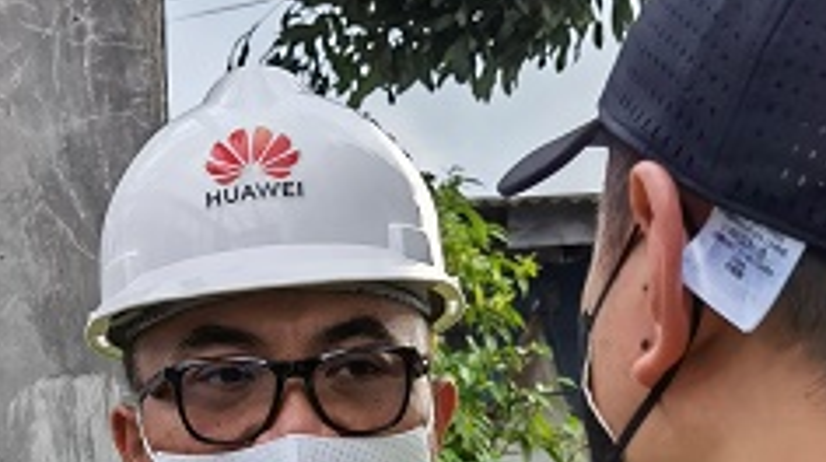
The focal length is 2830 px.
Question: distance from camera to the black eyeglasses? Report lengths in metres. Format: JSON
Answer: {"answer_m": 1.54}

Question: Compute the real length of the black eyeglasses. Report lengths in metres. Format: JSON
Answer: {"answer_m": 0.15}

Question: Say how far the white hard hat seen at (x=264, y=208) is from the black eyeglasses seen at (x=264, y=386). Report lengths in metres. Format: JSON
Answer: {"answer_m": 0.10}

